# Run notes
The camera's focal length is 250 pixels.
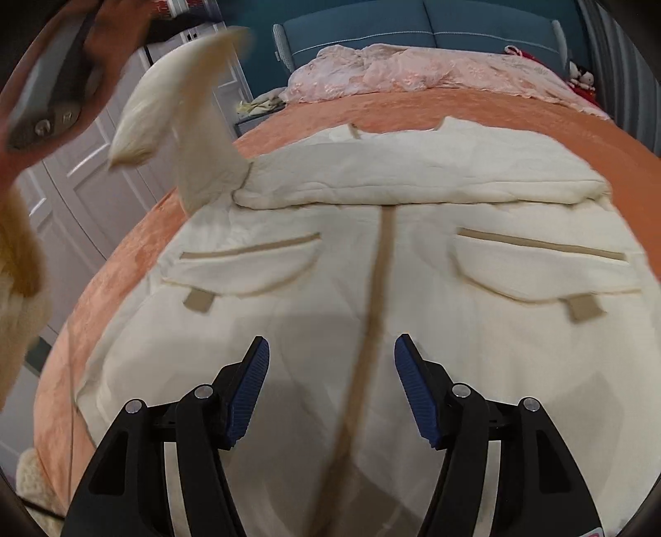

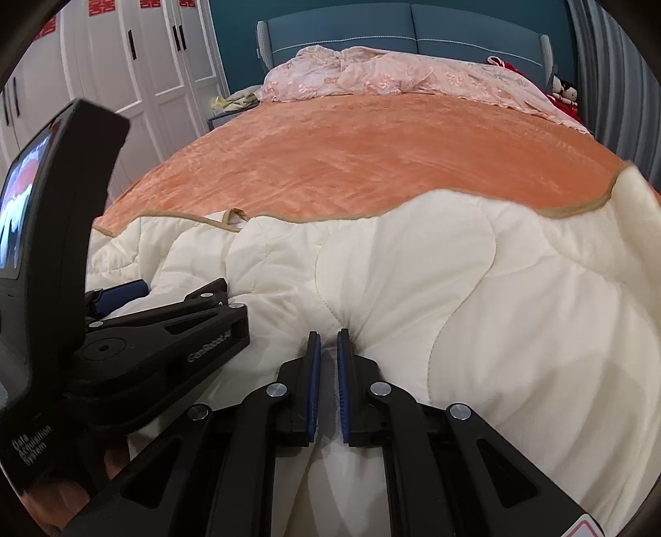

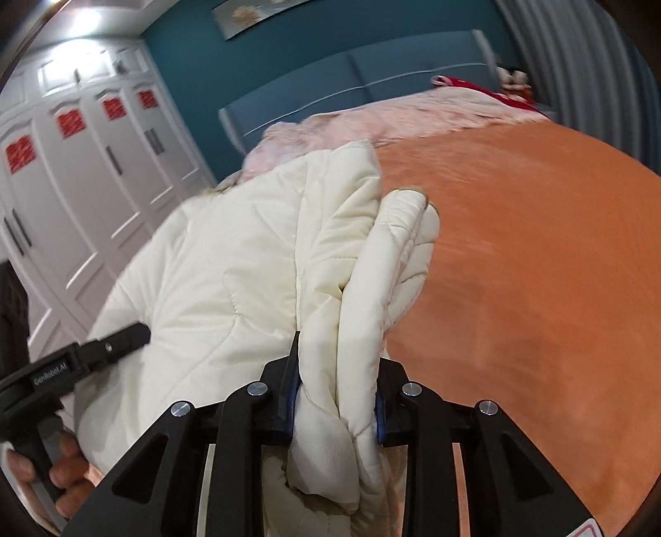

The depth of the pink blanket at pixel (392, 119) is 1.05 m.
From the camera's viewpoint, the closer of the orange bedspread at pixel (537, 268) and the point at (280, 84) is the orange bedspread at pixel (537, 268).
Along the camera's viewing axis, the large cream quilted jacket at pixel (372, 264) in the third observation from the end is 0.18 m out.
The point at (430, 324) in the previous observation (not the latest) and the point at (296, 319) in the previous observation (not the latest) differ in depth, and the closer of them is the point at (430, 324) in the previous observation (not the latest).
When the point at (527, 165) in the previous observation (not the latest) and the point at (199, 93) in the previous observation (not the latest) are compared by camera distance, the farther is the point at (199, 93) in the previous observation (not the latest).
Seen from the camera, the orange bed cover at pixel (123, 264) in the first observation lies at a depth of 0.32 m.
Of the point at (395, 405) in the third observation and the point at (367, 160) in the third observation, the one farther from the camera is the point at (367, 160) in the third observation.
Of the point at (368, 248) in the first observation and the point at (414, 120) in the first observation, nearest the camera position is the point at (368, 248) in the first observation.
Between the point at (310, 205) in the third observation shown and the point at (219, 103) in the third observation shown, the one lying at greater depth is the point at (219, 103) in the third observation shown.
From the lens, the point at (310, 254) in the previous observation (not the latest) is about 0.16 m away.
